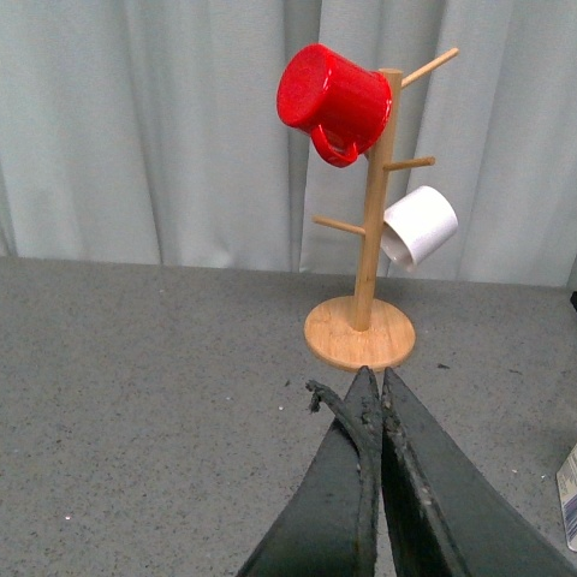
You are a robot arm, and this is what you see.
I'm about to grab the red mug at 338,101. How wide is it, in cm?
~9.2 centimetres
